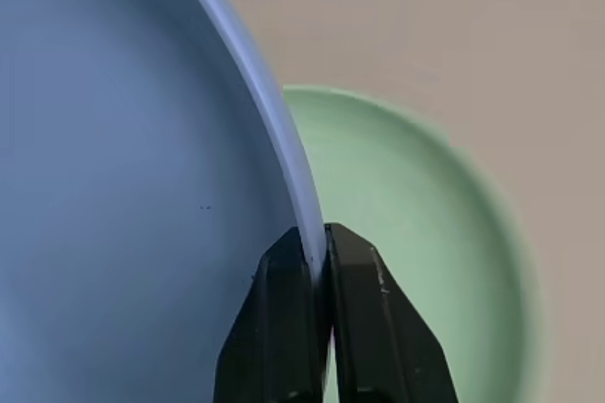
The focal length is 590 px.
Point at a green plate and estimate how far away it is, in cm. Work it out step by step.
Position in the image: (390, 177)
Endpoints: (336, 90), (530, 400)
Size in the image = √((530 - 336)² + (400 - 90)²) = 366 px
Actual size ≈ 14.7 cm
Distance from the camera = focal length × actual size / size in the image = 590 × 14.7 / 366 = 23.7 cm
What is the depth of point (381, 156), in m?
0.247
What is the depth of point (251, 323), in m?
0.098
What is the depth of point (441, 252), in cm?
22.8
